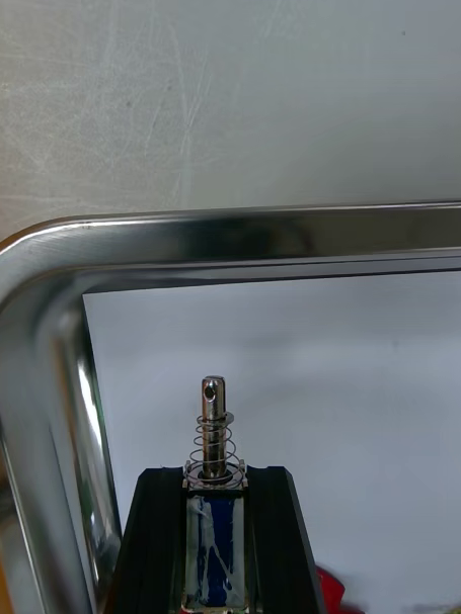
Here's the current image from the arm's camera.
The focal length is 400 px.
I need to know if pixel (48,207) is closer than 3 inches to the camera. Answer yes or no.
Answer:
No.
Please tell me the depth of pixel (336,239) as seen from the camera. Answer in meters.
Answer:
About 0.093 meters.
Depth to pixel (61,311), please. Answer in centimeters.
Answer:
About 11.7 centimeters.
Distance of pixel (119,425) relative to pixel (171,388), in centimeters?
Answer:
About 2.3 centimeters.
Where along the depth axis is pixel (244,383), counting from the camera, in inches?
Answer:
About 5.4 inches.
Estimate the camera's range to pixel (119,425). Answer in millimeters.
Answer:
About 138 millimeters.
